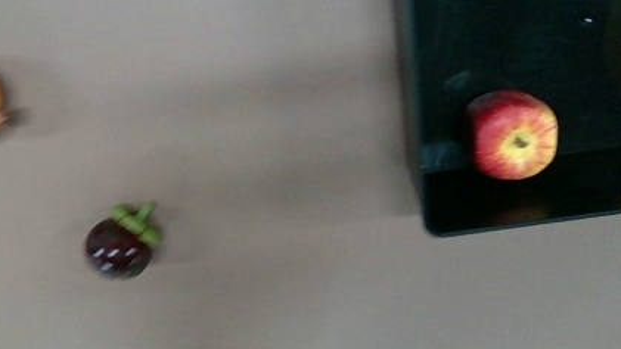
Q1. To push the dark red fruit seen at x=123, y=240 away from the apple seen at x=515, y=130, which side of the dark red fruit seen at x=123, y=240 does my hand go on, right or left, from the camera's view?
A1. Right.

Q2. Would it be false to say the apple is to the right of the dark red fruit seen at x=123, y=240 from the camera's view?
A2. No.

